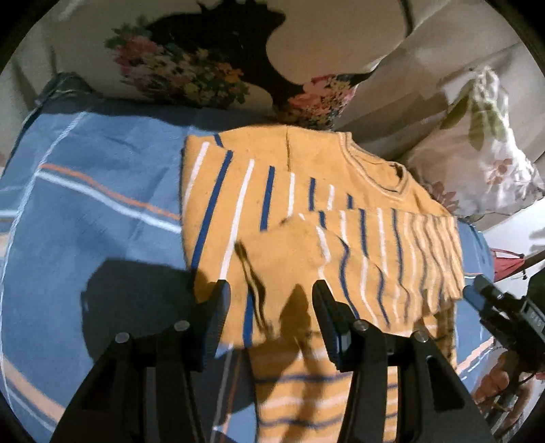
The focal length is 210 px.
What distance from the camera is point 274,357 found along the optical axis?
0.124 metres

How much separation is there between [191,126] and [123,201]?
4.04 inches

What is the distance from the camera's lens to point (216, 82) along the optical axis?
0.147m

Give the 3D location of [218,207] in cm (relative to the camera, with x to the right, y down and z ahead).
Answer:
(-3.8, -1.6, 14.8)

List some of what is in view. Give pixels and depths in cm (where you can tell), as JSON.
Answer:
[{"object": "collar", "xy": [378, 170]}, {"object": "sweater", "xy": [307, 218], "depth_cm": 17.0}, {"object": "sheet", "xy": [95, 191], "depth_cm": 12.1}]

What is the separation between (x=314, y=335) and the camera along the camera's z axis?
0.128 m

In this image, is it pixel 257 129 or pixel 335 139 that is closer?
pixel 257 129

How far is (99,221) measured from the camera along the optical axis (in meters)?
0.117

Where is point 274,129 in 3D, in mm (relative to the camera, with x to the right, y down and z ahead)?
(3, -105, 203)

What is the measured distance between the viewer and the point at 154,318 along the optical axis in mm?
114

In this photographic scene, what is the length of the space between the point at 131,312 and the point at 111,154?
0.134 meters

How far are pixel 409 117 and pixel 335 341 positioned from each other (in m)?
0.318

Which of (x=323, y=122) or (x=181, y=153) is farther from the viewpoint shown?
(x=323, y=122)

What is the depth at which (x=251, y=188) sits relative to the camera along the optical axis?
16.4cm

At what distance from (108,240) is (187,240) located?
62 mm

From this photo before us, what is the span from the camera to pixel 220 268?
13.5cm

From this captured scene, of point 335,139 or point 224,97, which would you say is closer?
point 224,97

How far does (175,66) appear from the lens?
121mm
